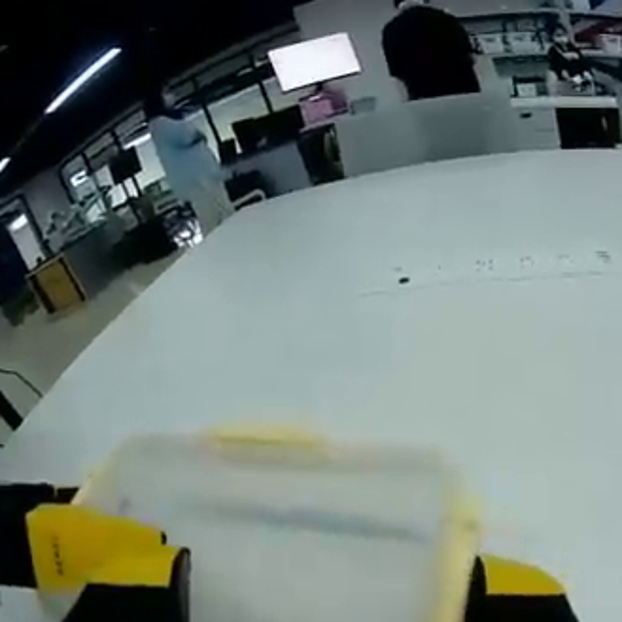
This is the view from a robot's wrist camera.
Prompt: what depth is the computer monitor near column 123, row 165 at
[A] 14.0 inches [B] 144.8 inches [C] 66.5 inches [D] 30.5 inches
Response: [B]

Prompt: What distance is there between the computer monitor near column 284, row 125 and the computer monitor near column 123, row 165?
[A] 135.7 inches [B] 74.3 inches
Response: [B]

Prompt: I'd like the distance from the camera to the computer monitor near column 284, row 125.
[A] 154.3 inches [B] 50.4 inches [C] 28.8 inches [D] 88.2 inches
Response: [A]

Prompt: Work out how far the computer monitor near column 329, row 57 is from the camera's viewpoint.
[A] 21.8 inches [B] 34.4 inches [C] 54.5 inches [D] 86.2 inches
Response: [D]

